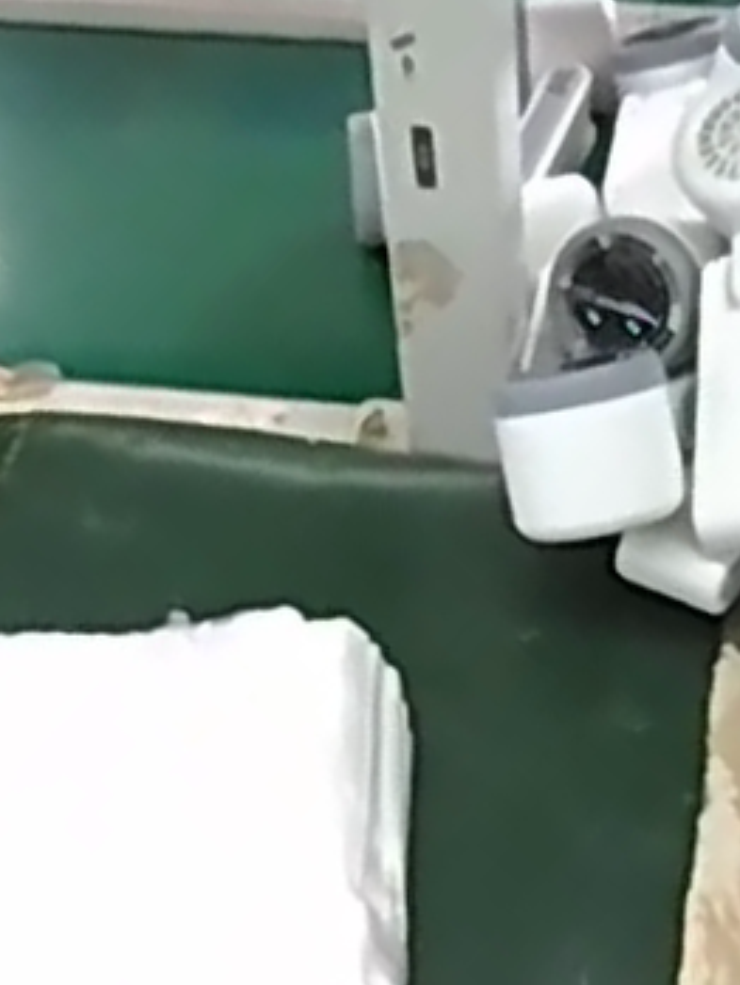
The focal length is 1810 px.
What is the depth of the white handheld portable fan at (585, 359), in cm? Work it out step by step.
Endpoints: (604, 218), (587, 542)
Physical span ≈ 11.1 cm
Apparent span = √((604 - 587)² + (542 - 218)²) = 324 px
Depth = focal length × physical span / apparent span = 1810 × 11.1 / 324 = 62.0 cm
